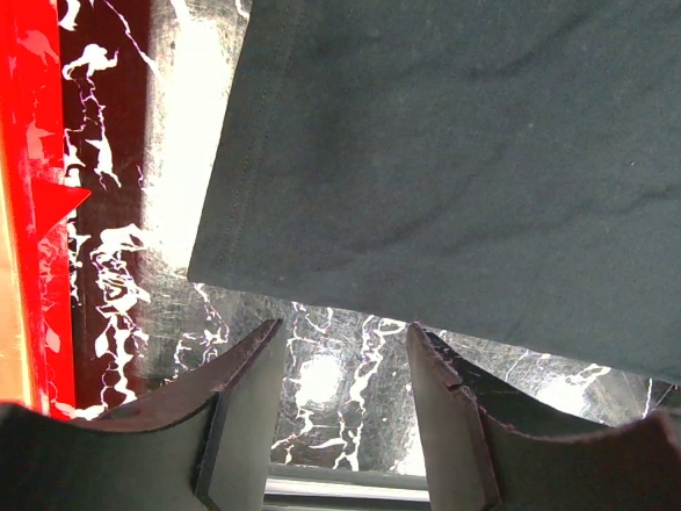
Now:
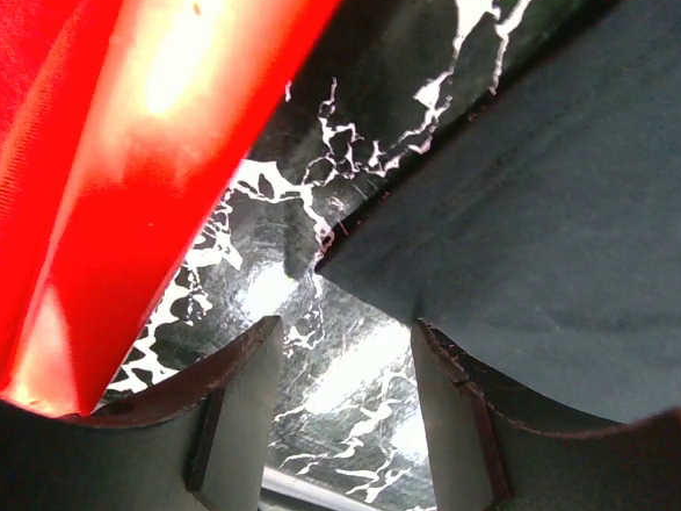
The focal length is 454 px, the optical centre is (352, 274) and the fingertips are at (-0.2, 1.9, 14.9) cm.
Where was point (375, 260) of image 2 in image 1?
[215, 257]
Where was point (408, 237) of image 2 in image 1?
[228, 236]
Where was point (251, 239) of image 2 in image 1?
[146, 277]
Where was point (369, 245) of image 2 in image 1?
[207, 250]
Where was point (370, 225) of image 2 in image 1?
[201, 238]
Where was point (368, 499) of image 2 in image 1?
[354, 469]
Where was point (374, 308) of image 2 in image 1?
[243, 292]
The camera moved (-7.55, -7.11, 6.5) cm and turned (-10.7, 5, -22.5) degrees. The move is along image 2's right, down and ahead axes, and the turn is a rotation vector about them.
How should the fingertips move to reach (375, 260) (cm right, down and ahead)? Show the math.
Same point in image 1: (215, 257)
Lens distortion: small
With the camera's turn undone = (215, 257) rotated by (10.7, -5, 22.5) degrees = (201, 107)
Shift in x = 201 - 375 = -174 px
Pixels from centre = 201 - 352 = -151 px
Depth = (focal length * move right - pixels from centre * move ahead) / shift = (454 * (-7.55) - (-151) * 6.5) / (-174) = (-3427.7 - (-981.5)) / (-174) = -2446.2 / (-174) = 14.1 cm
Right of the camera = (x - centre x) * depth / focal length = (375 - 352) * 14.1 / 454 = 0.7 cm
Down from the camera = (y - centre y) * depth / focal length = (260 - 274) * 14.1 / 454 = -0.4 cm
From the fingertips = (right, down, depth) - fingertips = (0.7, -0.4, 14.1) - (-0.2, 1.9, 14.9) = (0.9, -2.3, -0.8) cm
Between the fingers? no
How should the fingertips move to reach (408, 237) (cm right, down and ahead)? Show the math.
Same point in image 1: (228, 236)
Lens distortion: small
With the camera's turn undone = (228, 236) rotated by (10.7, -5, 22.5) degrees = (222, 91)
Shift in x = 222 - 408 = -186 px
Pixels from centre = 222 - 352 = -130 px
Depth = (focal length * move right - pixels from centre * move ahead) / shift = (454 * (-7.55) - (-130) * 6.5) / (-186) = (-3427.7 - (-845)) / (-186) = -2582.7 / (-186) = 13.9 cm
Right of the camera = (x - centre x) * depth / focal length = (408 - 352) * 13.9 / 454 = 1.7 cm
Down from the camera = (y - centre y) * depth / focal length = (237 - 274) * 13.9 / 454 = -1.1 cm
From the fingertips = (right, down, depth) - fingertips = (1.7, -1.1, 13.9) - (-0.2, 1.9, 14.9) = (1.9, -3.0, -1.0) cm
Between the fingers? no
